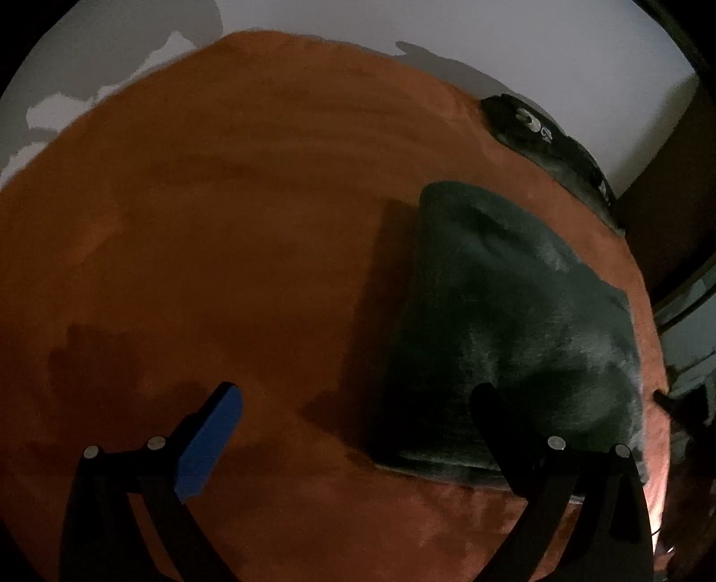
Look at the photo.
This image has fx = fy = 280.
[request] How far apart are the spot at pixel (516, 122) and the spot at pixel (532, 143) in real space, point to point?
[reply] 0.066 meters.
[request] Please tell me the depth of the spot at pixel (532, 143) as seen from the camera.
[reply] 0.467 meters.
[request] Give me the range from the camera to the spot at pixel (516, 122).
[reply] 0.473 meters.
